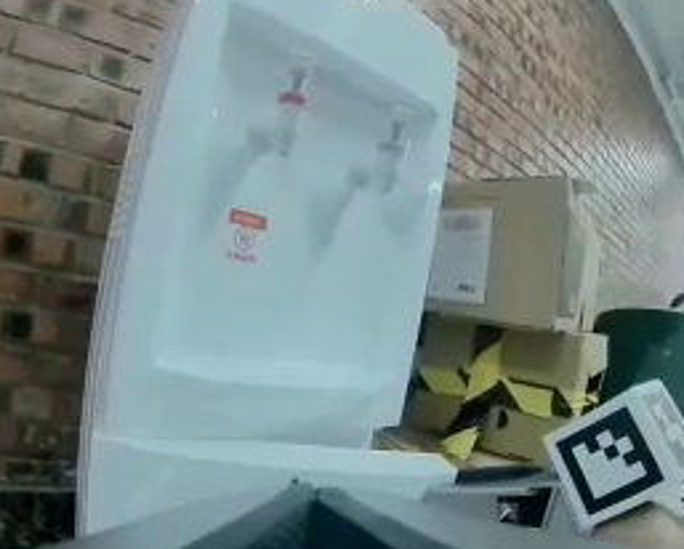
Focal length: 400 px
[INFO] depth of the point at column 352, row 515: 8.4 centimetres.
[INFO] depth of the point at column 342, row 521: 8.5 centimetres.
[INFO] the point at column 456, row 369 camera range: 75.8 centimetres.
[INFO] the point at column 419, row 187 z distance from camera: 45.1 centimetres.
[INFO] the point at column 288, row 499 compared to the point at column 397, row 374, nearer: The point at column 288, row 499.
